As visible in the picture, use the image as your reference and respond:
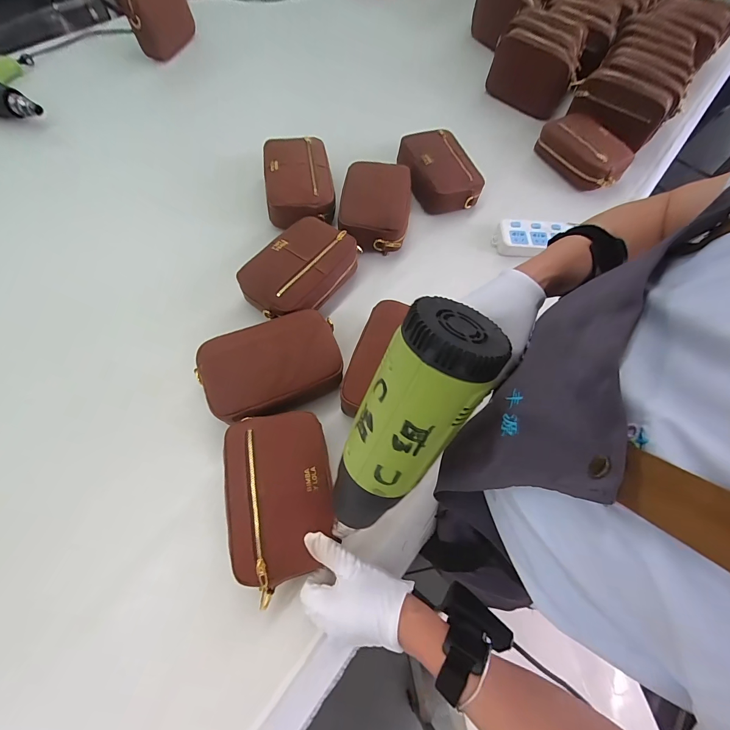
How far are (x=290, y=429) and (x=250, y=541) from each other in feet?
0.43

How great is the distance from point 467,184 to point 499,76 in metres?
0.34

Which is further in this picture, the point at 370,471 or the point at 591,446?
the point at 370,471

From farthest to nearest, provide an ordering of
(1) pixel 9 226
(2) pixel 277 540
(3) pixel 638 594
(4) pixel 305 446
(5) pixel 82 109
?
(5) pixel 82 109 > (1) pixel 9 226 > (4) pixel 305 446 > (2) pixel 277 540 > (3) pixel 638 594

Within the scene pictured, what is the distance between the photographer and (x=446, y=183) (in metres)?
0.65

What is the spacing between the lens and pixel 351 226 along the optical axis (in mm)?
592

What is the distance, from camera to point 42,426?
586 millimetres

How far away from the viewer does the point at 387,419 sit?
9.31 inches

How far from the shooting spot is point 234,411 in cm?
45.3

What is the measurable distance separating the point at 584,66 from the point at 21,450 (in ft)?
4.83

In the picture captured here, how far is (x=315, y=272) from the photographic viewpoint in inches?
21.26

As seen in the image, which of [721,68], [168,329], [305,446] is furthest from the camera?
[721,68]

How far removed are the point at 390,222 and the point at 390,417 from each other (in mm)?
459

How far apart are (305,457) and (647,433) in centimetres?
34.1

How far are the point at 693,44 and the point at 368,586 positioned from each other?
1.43 meters

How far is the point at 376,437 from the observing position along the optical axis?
249 mm

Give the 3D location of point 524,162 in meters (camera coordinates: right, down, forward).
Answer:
(0.408, -0.519, 0.877)

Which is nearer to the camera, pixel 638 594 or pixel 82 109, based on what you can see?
pixel 638 594

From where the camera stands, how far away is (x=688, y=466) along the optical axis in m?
0.15

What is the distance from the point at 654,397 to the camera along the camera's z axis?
0.18m

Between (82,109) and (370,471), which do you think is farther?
(82,109)

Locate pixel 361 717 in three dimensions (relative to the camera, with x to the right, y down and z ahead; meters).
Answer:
(-0.011, 1.176, 1.142)

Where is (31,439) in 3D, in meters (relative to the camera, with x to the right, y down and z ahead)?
(-0.560, 0.125, 0.575)
